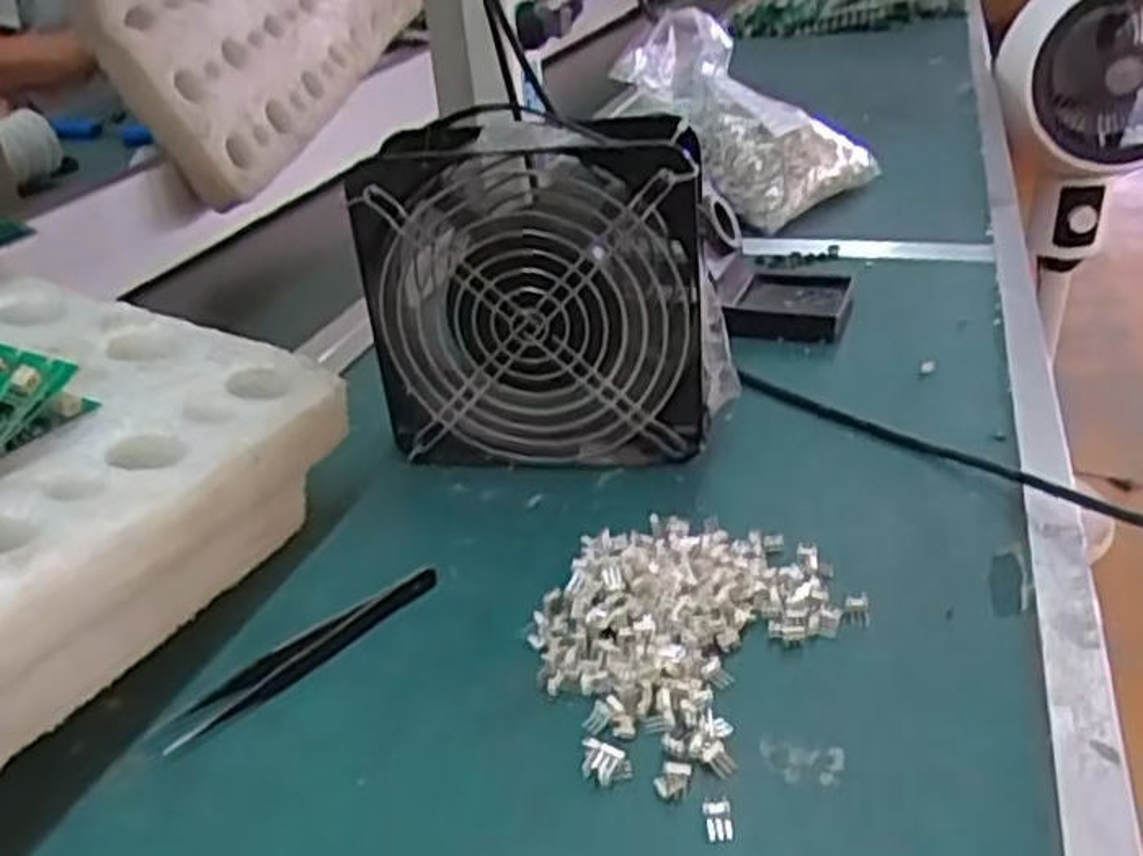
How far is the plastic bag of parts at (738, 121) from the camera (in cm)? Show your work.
Opposite edges: (663, 13), (842, 193)
Actual size: about 20.6 cm
Size in the image = sqrt((842 - 663)^2 + (193 - 13)^2) = 254 px
Focal length: about 1000 px
Distance = focal length * actual size / size in the image = 1000 * 20.6 / 254 = 81.1 cm
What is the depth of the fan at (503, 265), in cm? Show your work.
Opposite edges: (358, 263), (701, 263)
Actual size: about 15.9 cm
Size in the image = 701 - 358 = 343 px
Distance = focal length * actual size / size in the image = 1000 * 15.9 / 343 = 46.4 cm
